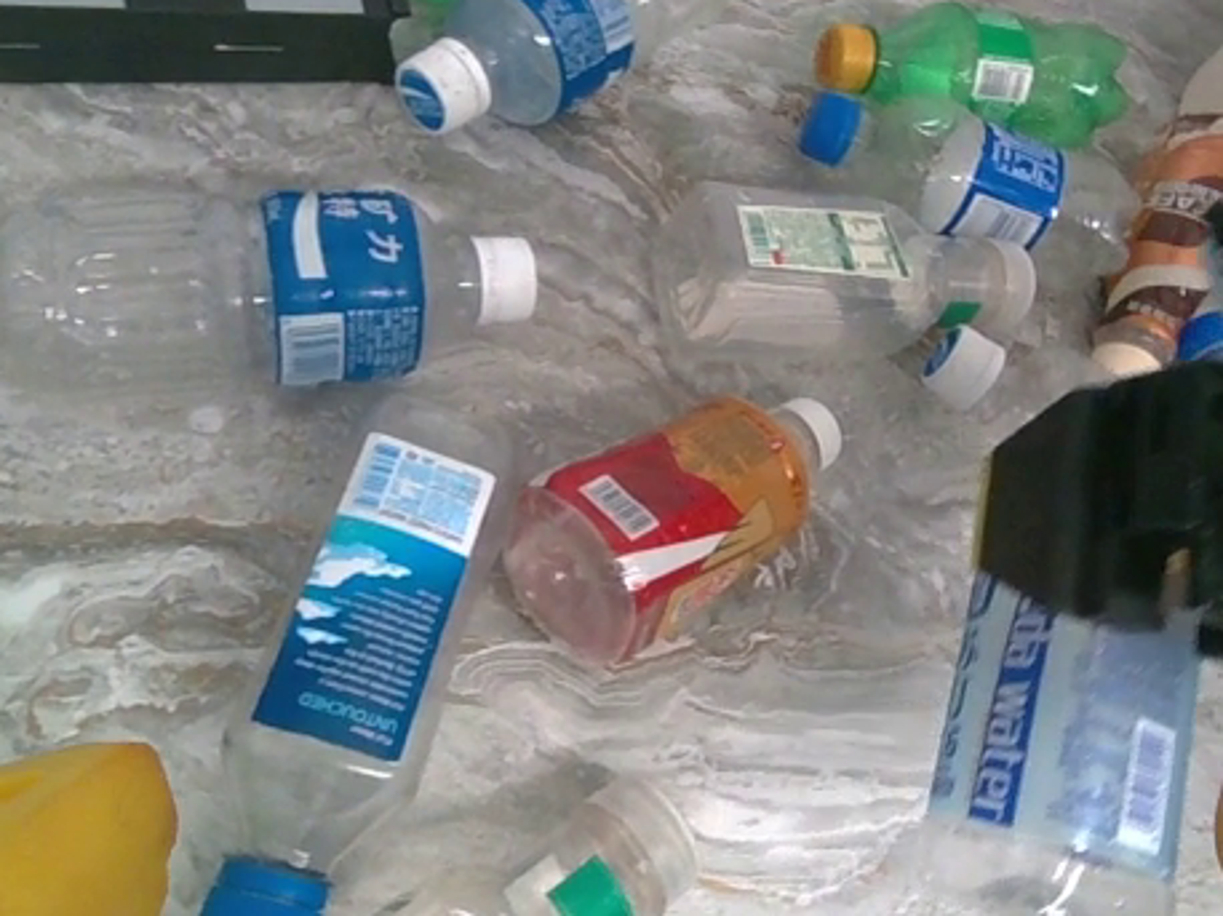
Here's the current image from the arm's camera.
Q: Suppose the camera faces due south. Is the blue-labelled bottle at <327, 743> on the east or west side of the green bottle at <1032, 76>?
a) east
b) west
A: a)
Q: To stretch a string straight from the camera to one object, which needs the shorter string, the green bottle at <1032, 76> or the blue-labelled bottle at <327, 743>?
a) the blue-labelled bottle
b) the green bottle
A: a)
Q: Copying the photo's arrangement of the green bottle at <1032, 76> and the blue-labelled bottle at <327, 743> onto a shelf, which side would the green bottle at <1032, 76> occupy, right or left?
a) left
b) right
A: b)
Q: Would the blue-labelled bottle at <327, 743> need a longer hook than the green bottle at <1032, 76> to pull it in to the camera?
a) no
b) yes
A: a)
